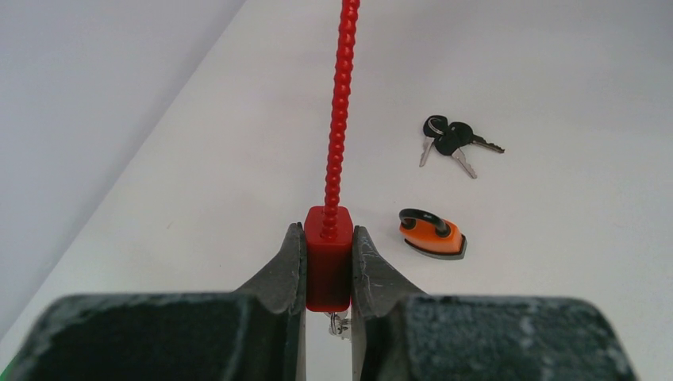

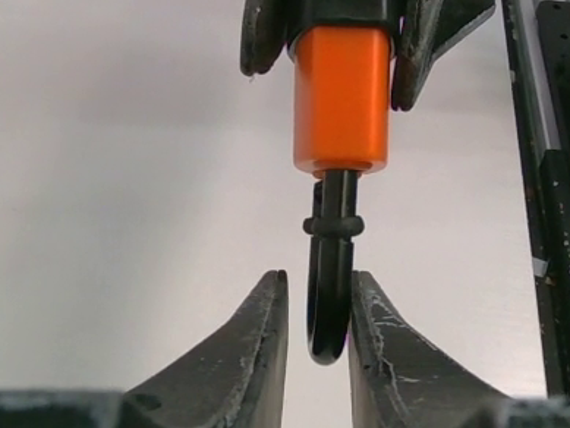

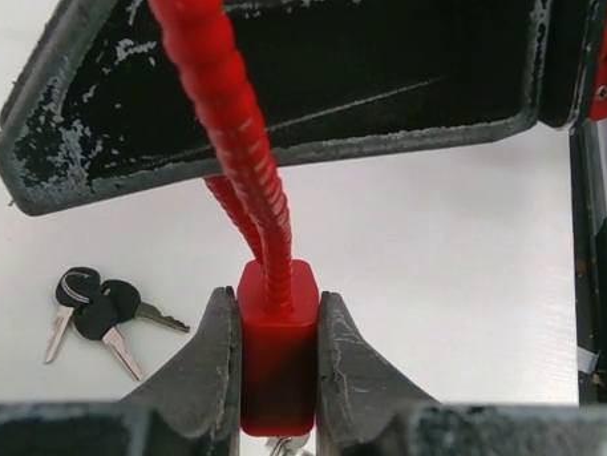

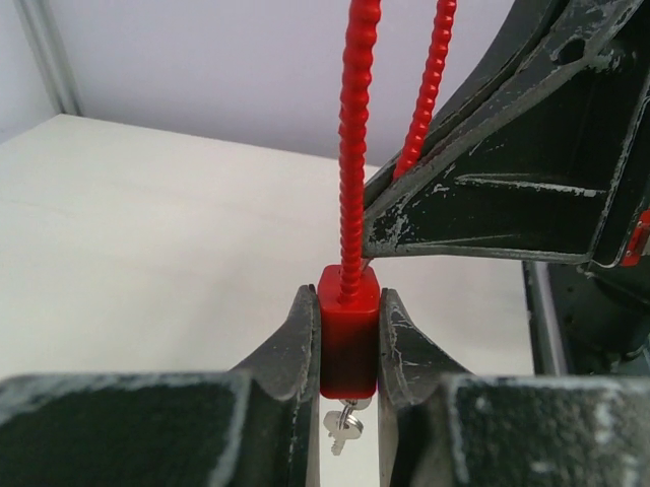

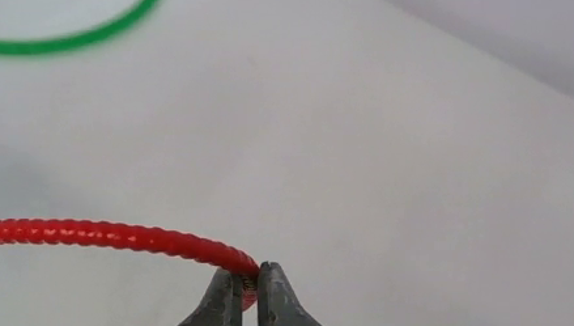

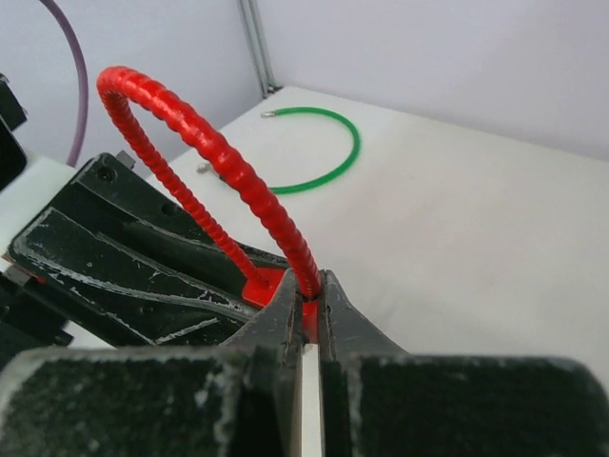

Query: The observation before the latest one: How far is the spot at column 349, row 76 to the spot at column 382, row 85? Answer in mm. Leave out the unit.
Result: 31
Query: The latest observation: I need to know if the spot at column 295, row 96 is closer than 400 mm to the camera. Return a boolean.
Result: False
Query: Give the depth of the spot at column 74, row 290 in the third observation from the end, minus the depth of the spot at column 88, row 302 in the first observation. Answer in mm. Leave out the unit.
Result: 391
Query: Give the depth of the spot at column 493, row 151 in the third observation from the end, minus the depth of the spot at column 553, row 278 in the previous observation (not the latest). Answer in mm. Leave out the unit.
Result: -300
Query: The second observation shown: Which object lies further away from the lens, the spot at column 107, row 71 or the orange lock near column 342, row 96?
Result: spot at column 107, row 71
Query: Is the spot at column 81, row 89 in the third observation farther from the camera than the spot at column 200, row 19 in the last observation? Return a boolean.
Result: False
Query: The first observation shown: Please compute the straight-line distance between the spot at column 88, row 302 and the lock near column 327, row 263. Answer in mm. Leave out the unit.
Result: 92
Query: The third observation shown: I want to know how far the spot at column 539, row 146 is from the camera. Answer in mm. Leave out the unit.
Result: 373
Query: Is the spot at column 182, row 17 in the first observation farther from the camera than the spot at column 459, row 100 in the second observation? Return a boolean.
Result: True
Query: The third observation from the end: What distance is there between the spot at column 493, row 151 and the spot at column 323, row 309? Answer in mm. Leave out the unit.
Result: 68
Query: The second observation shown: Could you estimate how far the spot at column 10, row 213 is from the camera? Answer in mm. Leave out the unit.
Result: 393
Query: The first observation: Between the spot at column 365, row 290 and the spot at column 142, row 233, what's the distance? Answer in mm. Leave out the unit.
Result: 455
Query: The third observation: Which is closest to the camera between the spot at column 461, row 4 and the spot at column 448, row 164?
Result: spot at column 461, row 4
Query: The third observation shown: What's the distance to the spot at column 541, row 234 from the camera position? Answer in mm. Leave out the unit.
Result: 328
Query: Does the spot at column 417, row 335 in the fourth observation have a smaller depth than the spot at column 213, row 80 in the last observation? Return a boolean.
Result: True
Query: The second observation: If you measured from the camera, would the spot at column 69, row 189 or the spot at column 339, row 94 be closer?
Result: spot at column 339, row 94
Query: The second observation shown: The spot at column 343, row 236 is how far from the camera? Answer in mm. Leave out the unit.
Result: 129
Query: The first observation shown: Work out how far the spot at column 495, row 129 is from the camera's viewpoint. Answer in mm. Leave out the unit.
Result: 304
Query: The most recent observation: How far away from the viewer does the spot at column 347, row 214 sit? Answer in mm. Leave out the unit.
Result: 636
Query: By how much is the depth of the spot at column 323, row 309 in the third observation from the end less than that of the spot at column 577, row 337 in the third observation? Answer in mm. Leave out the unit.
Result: 174
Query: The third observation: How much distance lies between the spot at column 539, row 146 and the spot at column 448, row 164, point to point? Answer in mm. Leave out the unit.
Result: 64
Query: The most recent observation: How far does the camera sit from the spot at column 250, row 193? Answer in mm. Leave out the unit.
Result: 93
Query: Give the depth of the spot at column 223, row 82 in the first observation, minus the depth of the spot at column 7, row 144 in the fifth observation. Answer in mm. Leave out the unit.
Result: 112
